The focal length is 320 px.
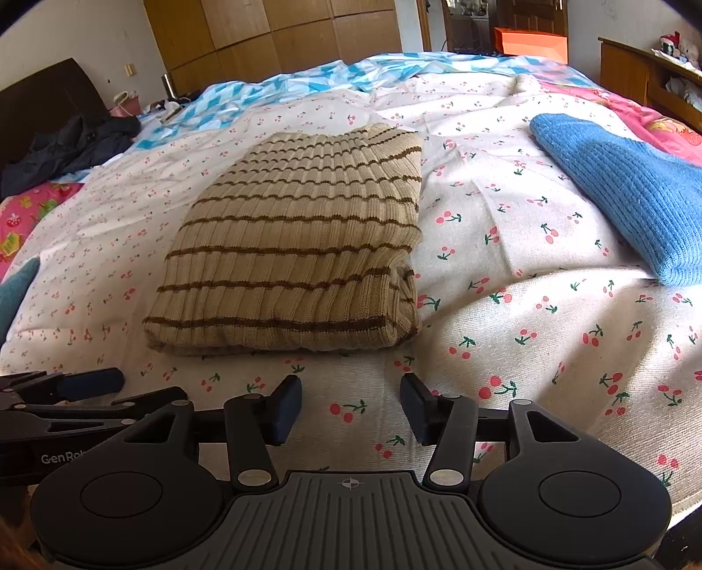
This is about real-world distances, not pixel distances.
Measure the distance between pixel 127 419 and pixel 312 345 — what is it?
0.103m

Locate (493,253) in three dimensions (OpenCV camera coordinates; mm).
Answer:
(94, -33, 202)

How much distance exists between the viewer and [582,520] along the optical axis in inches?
1.46

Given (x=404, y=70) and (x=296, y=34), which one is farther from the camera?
(x=296, y=34)

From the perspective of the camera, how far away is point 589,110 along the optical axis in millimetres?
322

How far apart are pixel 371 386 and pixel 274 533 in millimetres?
125

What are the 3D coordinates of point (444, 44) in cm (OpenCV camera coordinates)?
(109.6, -305.7, 286.2)

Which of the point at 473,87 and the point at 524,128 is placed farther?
the point at 473,87

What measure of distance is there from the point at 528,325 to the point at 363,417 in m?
0.101

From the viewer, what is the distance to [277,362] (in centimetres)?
18.3

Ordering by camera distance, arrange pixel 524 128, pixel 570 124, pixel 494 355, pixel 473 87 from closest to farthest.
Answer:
pixel 494 355, pixel 570 124, pixel 524 128, pixel 473 87

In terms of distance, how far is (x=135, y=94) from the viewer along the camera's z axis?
1.233 m

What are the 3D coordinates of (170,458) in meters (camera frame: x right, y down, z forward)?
(-0.039, 0.033, 0.057)

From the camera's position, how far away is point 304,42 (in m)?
1.712

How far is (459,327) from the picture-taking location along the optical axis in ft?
0.551

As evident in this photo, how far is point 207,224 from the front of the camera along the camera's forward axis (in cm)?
21.8

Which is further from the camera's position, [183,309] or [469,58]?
[469,58]

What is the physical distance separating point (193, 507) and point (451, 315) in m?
0.158

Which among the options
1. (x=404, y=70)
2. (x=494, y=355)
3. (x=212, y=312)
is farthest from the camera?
(x=404, y=70)

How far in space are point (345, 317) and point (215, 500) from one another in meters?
0.115

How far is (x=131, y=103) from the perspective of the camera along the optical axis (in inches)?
47.69

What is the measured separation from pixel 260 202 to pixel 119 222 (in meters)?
0.319

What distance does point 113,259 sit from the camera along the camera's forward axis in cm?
31.7
